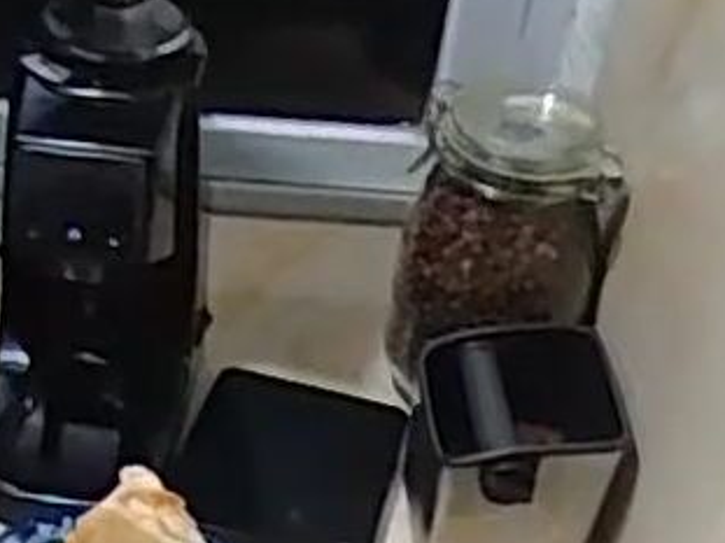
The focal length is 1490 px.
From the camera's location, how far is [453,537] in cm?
87.5

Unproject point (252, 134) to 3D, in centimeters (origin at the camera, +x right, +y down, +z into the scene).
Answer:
(-8.9, -11.2, 120.9)

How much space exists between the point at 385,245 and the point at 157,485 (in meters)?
0.402

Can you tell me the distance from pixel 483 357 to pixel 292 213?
301 mm

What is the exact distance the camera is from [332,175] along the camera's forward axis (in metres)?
1.219

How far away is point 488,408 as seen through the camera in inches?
37.98

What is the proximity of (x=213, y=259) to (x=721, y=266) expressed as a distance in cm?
44.5

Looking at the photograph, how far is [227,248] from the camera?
1.142 meters

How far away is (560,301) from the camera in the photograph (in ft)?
3.077

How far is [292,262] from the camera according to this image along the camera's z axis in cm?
114.0

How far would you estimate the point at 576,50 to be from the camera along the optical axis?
1.128 metres

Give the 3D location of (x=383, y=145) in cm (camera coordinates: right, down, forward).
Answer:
(1.6, -10.2, 121.5)

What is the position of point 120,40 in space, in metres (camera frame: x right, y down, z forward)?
(-0.141, -0.135, 0.863)

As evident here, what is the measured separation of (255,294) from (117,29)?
0.303 meters

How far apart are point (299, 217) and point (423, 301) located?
0.235 m

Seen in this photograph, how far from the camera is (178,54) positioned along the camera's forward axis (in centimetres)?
85.3

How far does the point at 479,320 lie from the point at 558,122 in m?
0.131

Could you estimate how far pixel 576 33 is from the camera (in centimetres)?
112.0
